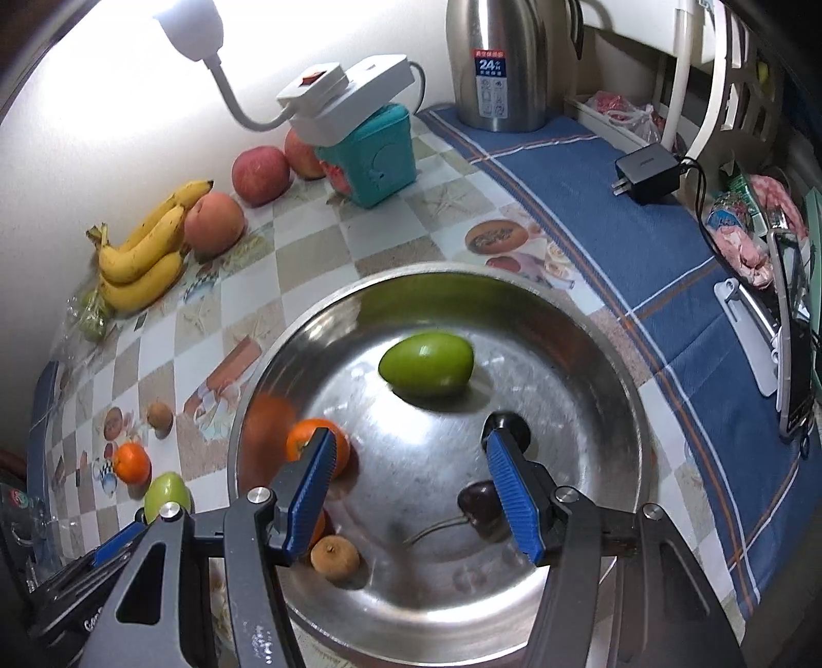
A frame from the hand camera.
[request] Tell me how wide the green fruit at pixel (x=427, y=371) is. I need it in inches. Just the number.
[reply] 1.4
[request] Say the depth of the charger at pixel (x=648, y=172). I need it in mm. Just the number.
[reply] 199
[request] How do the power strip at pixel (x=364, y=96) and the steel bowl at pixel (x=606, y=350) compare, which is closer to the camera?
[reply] steel bowl
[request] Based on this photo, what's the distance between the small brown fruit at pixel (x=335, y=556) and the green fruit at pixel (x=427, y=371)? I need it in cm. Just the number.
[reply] 11.2
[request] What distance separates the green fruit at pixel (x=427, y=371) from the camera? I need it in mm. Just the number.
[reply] 167
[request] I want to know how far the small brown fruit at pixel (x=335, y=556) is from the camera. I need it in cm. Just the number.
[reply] 13.8
